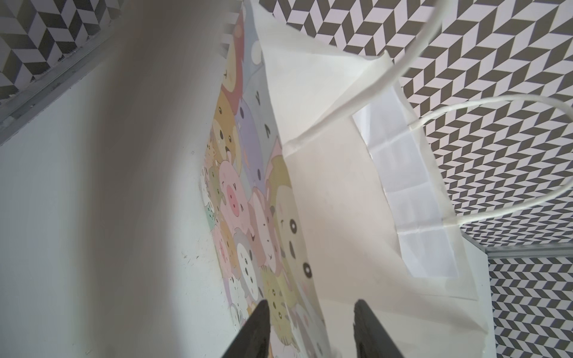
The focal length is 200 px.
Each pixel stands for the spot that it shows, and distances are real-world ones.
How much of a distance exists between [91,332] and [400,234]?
1.127ft

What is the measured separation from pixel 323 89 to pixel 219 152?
105 millimetres

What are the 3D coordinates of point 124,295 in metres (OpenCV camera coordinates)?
(-0.223, 0.111, 0.241)

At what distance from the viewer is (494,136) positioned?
0.40 meters

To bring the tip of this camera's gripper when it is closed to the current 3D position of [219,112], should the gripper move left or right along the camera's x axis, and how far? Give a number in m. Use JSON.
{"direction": "left", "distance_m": 0.066}

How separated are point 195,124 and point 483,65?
0.47 meters

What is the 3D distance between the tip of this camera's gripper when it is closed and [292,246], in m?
0.03

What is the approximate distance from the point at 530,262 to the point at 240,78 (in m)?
1.02

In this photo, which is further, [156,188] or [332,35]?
[332,35]

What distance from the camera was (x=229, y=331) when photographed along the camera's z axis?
26.1 centimetres

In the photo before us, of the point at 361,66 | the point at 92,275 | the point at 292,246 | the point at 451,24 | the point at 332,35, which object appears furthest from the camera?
the point at 332,35

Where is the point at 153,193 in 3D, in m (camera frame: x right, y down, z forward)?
(-0.220, -0.004, 0.282)

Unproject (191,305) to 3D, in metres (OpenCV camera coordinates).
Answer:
(-0.160, 0.138, 0.271)

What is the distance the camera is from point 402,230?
17.8cm

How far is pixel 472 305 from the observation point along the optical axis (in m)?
0.14

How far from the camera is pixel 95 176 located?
257 mm

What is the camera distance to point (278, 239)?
10.8cm

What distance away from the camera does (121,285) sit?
24.2 cm

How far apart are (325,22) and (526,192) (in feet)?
1.94

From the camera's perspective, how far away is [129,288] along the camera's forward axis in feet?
0.80

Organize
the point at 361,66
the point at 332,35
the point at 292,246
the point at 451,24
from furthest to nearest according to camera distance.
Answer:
the point at 332,35, the point at 451,24, the point at 361,66, the point at 292,246

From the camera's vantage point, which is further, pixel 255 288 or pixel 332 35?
pixel 332 35

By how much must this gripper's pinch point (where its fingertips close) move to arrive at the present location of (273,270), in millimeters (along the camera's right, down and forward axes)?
(-22, -7, 33)

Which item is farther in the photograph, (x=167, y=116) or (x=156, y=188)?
(x=167, y=116)

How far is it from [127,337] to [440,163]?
25.06 inches

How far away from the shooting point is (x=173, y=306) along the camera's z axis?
0.855ft

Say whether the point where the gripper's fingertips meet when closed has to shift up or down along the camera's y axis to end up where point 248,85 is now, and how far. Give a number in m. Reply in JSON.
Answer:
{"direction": "up", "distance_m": 0.105}
